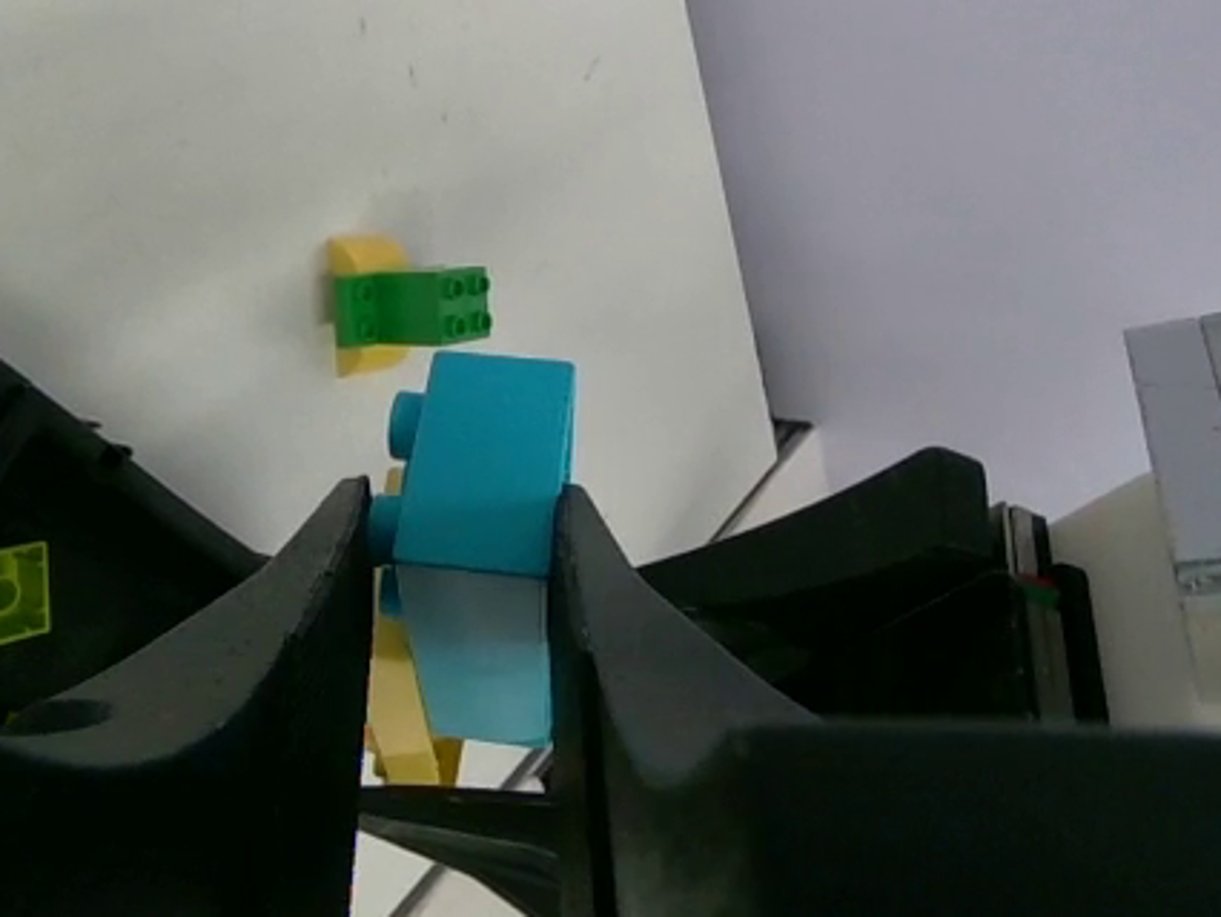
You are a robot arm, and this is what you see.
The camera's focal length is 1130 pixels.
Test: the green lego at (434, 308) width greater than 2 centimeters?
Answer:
Yep.
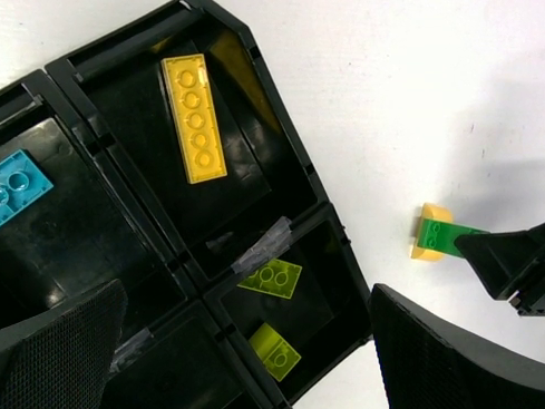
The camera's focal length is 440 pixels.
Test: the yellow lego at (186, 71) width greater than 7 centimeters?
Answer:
Nope.
